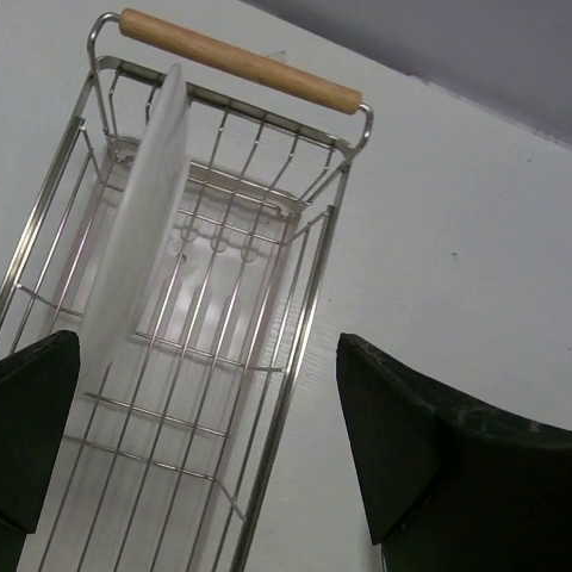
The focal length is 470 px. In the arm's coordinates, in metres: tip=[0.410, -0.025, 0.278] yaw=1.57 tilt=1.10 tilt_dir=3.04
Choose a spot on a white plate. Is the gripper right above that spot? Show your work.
White plate: pixel (129, 265)
Spot straight below the gripper: (162, 369)
Offset right in the image ≈ -0.026 m
Offset up in the image ≈ 0.038 m
Image right, in the arm's axes = (cos(yaw), sin(yaw)) = (cos(1.57), sin(1.57)) = (0.001, 1.000)
Image up, in the arm's axes = (-sin(yaw), cos(yaw)) = (-1.000, 0.001)
Move = offset right * image right + offset up * image up = -0.026 * (0.001, 1.000) + 0.038 * (-1.000, 0.001) = (-0.038, -0.026) m
New position = tip + move = (0.410, -0.025) + (-0.038, -0.026) = (0.372, -0.051) m
Distance to move = sqrt((-0.038)^2 + (-0.026)^2) = 0.046 m
Lined up (within 0.02 m)? 0.046 >= 0.02, so no
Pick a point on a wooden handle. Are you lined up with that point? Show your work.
Wooden handle: pixel (140, 26)
Spot straight below the gripper: (162, 369)
Offset right in the image ≈ -0.026 m
Offset up in the image ≈ 0.182 m
Image right, in the arm's axes = (cos(yaw), sin(yaw)) = (cos(1.57), sin(1.57)) = (0.001, 1.000)
Image up, in the arm's axes = (-sin(yaw), cos(yaw)) = (-1.000, 0.001)
Move = offset right * image right + offset up * image up = -0.026 * (0.001, 1.000) + 0.182 * (-1.000, 0.001) = (-0.182, -0.026) m
New position = tip + move = (0.410, -0.025) + (-0.182, -0.026) = (0.228, -0.051) m
Distance to move = sqrt((-0.182)^2 + (-0.026)^2) = 0.184 m
Lined up (within 0.02 m)? 0.184 >= 0.02, so no
